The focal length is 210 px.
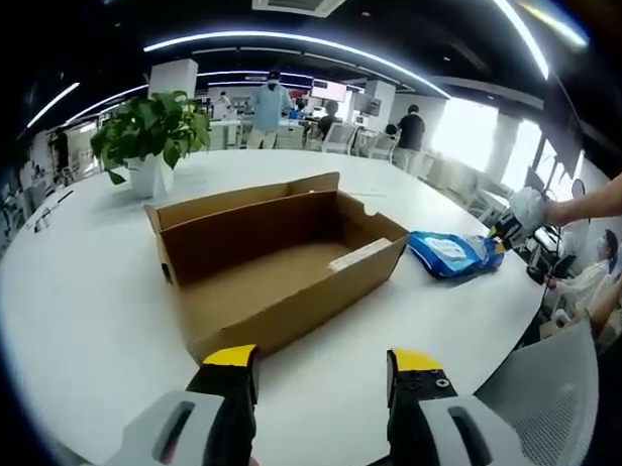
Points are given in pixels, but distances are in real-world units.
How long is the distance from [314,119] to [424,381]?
351.6 cm

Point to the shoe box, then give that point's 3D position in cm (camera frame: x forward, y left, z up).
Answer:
[279,256], at (33.1, 5.0, -3.7)

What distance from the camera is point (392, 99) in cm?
483.7

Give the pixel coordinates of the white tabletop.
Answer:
(82, 292)

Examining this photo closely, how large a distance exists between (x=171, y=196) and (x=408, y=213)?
0.672 m

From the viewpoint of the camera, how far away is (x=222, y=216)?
25.3 cm

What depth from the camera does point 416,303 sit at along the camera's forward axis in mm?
281

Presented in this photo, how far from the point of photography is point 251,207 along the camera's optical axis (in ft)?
0.909

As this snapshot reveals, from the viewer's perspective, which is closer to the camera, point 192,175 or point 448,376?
point 448,376

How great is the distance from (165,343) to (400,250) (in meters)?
0.328

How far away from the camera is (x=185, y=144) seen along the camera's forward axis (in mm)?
451

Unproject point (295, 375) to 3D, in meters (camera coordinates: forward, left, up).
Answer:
(0.178, 0.018, -0.141)

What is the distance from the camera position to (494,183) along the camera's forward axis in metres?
2.908

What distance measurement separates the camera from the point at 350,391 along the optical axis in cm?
16.6

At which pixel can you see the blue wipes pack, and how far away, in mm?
(451, 253), 346 mm

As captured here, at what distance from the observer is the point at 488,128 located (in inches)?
112.03

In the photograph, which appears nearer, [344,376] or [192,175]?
[344,376]

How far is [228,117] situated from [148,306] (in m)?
5.419

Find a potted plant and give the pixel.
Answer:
[149, 140]

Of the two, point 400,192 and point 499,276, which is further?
point 400,192

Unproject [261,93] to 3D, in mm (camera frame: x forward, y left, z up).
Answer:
(2219, 650, 1773)
